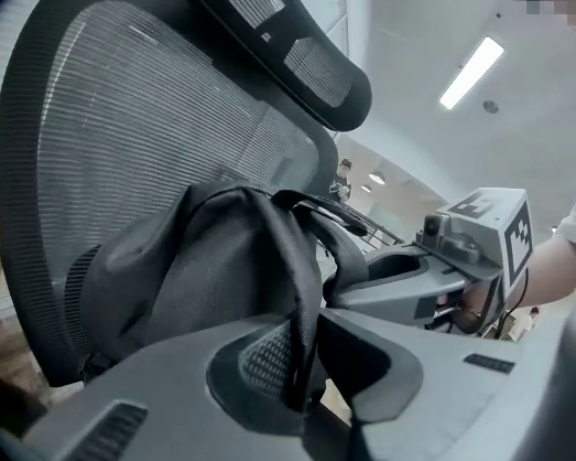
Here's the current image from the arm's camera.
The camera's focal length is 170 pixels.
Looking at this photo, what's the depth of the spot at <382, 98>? 2143 millimeters.
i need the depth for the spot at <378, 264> 146 millimeters.
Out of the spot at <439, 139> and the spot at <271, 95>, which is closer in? The spot at <271, 95>.
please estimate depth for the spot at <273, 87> 209 millimeters.
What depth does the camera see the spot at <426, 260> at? 112 millimeters.
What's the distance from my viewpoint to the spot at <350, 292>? 104 millimeters.
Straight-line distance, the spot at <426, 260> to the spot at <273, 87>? 300 millimeters.
